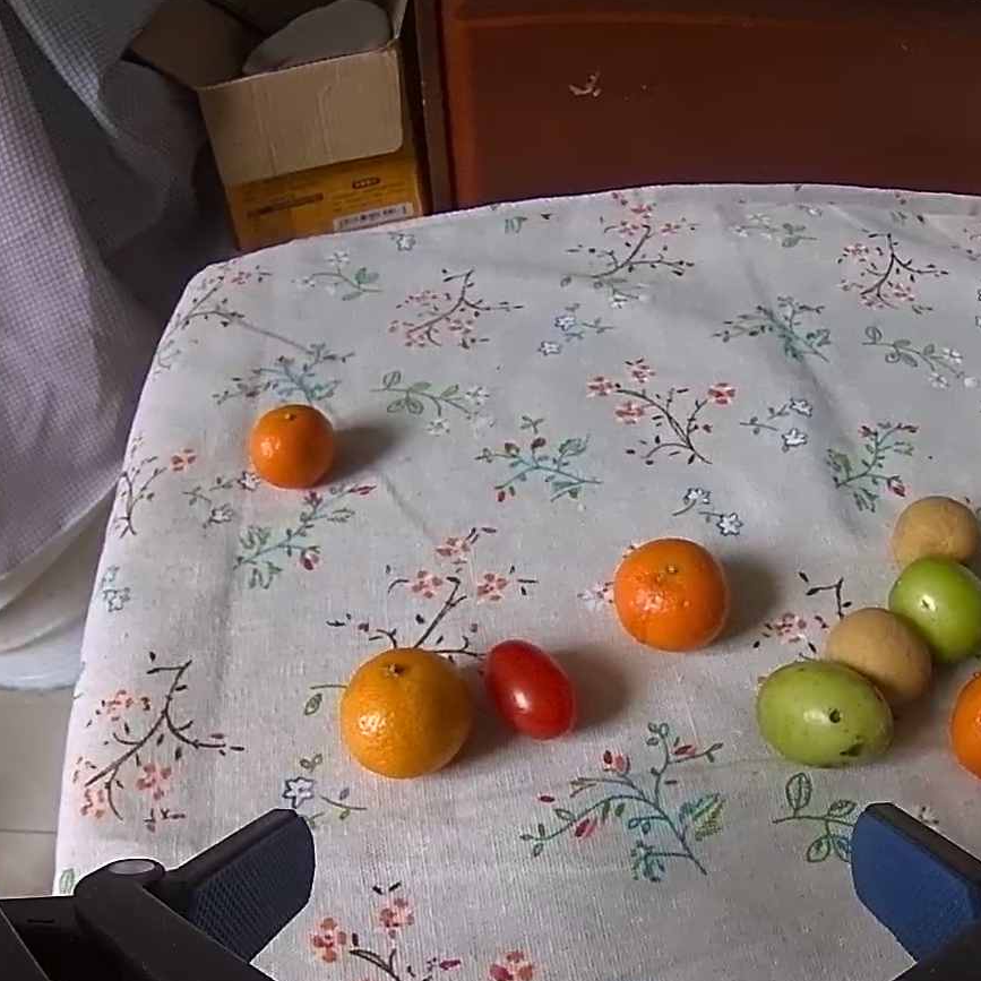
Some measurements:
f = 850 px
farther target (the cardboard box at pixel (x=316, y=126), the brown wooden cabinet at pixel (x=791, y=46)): cardboard box
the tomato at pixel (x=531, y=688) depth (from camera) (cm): 21.9
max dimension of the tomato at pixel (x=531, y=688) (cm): 3.0
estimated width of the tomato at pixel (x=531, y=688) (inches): 0.8
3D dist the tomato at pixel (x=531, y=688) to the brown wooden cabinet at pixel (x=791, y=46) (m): 0.324
